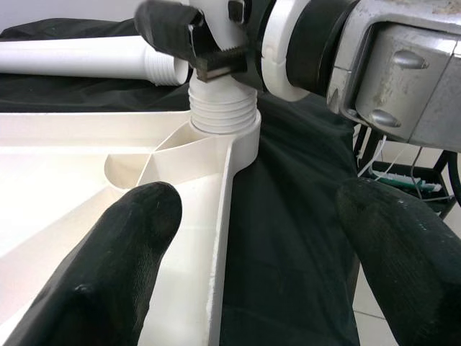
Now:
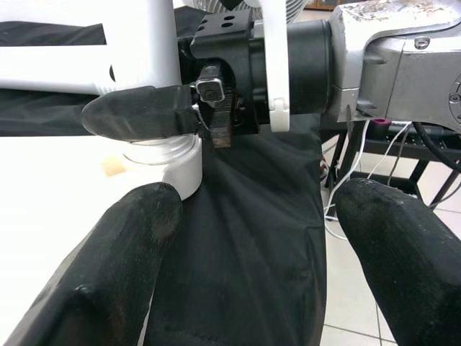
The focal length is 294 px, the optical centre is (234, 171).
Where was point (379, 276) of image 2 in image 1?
on the gripper
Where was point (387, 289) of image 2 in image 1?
on the gripper
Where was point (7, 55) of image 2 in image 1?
[67, 47]
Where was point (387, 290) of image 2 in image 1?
on the gripper
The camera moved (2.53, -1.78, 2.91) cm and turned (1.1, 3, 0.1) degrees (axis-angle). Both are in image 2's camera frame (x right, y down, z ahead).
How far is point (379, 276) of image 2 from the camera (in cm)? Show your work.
Match in image 1: it moves with the camera, so can't triangulate
Estimated depth ≈ 7.5 cm
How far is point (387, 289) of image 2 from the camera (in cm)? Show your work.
Match in image 1: it moves with the camera, so can't triangulate
Estimated depth ≈ 7.2 cm
